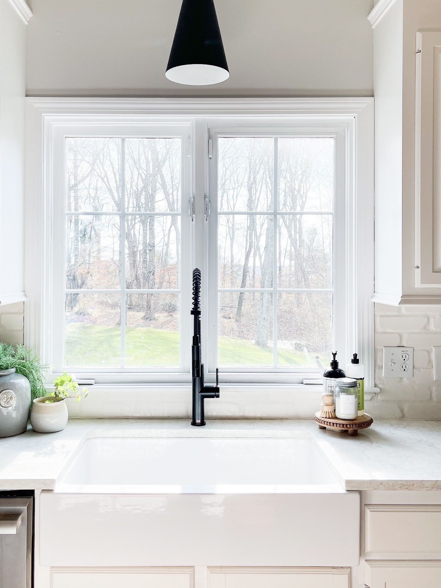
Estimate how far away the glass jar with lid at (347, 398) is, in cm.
176.1
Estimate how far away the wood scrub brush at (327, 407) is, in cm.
180.7
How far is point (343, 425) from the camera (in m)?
1.744
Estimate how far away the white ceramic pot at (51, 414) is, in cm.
176.6
